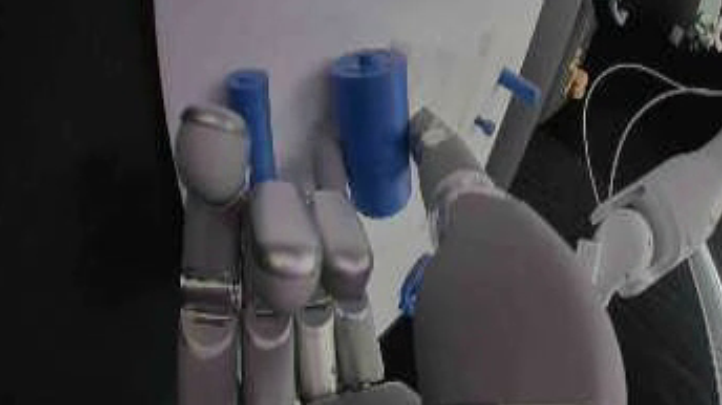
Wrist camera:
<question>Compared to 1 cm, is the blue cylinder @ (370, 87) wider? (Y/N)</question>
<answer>Y</answer>
